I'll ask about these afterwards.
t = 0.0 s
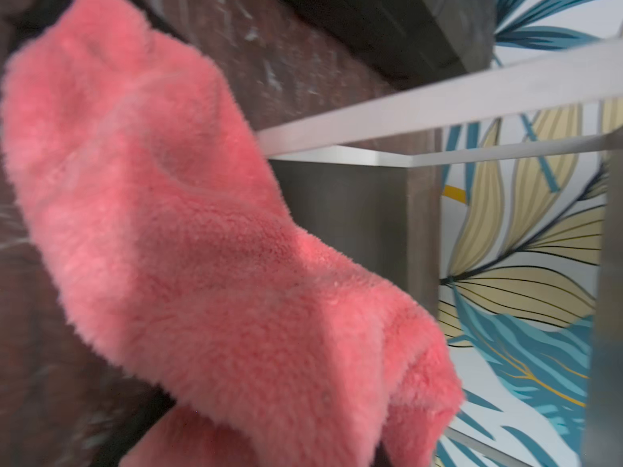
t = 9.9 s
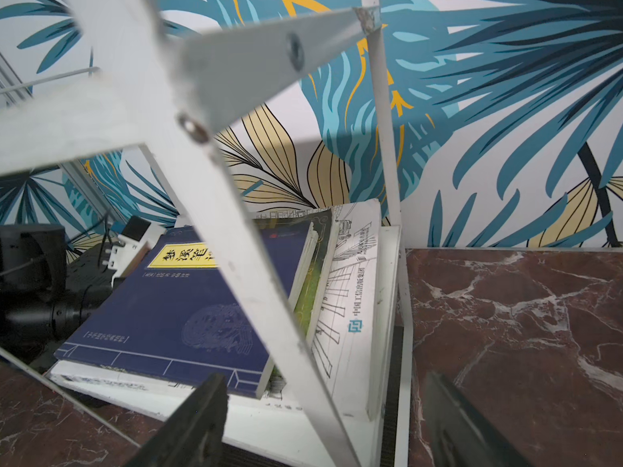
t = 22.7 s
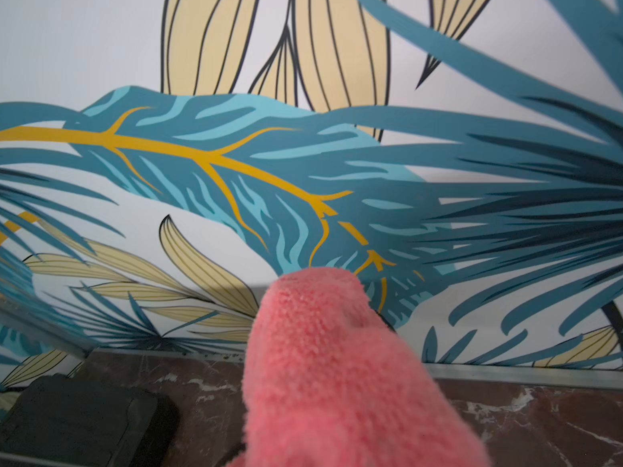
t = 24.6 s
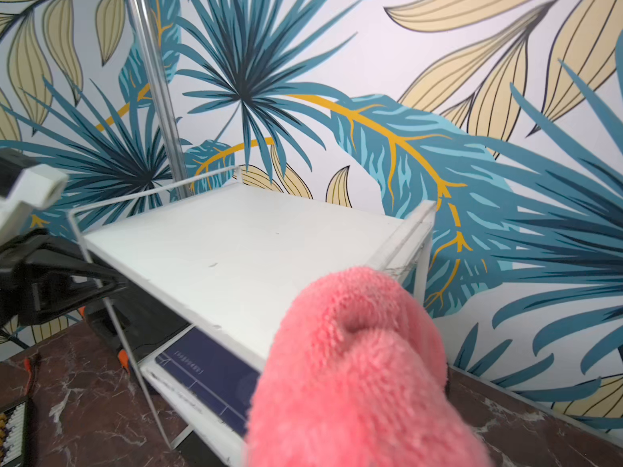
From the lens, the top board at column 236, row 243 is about 24.7 cm away.
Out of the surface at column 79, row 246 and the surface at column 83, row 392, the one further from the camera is the surface at column 83, row 392.
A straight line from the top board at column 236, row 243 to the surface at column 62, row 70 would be 69.3 cm long.
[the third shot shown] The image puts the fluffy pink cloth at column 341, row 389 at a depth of 5.8 cm.
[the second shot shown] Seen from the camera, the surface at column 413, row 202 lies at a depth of 47.7 cm.
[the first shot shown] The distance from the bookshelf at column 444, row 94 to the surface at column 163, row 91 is 9.1 cm.
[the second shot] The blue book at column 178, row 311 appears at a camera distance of 21.6 cm.
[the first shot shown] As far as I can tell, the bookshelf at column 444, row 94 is 7.7 cm from the camera.
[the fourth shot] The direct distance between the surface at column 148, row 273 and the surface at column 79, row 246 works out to 14.9 cm.
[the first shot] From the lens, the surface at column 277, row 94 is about 16.3 cm away.
